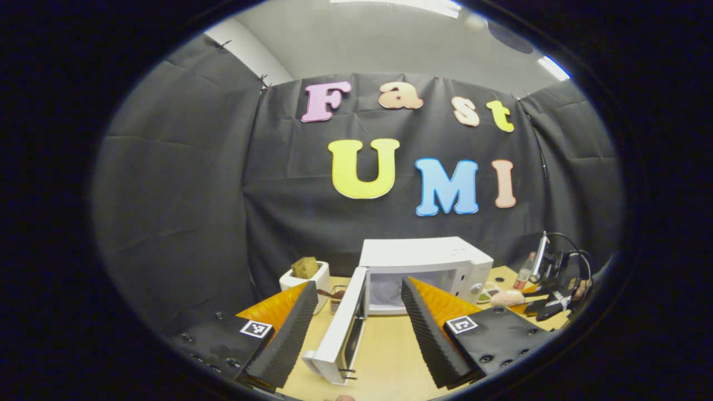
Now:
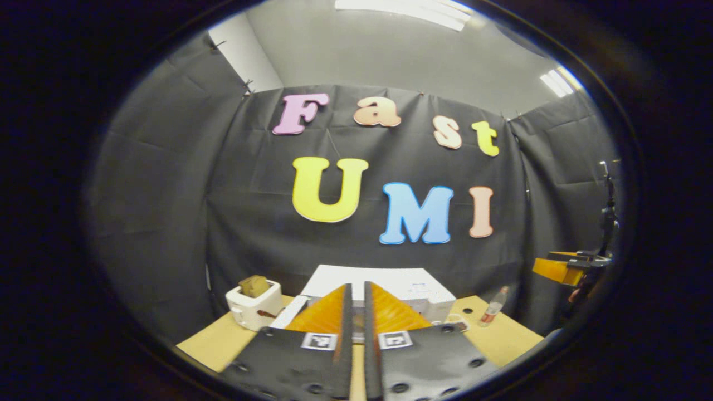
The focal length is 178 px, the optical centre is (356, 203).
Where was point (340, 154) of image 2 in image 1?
[371, 136]
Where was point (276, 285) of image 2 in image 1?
[325, 265]
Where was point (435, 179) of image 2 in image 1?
[461, 153]
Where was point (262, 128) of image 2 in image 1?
[290, 118]
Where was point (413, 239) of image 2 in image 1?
[446, 210]
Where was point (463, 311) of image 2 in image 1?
[496, 279]
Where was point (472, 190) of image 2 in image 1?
[494, 163]
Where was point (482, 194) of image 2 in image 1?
[503, 166]
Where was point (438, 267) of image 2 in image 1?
[470, 236]
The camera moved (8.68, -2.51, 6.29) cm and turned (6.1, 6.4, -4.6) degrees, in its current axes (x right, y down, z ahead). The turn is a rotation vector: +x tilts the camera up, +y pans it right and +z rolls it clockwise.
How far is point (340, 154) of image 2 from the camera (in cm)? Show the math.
Same point in image 1: (371, 136)
Lens distortion: too large to triangulate
Depth by eye ~ 82.8 cm
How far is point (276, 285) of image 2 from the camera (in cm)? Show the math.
Same point in image 1: (325, 265)
Lens distortion: too large to triangulate
Depth by eye ~ 57.0 cm
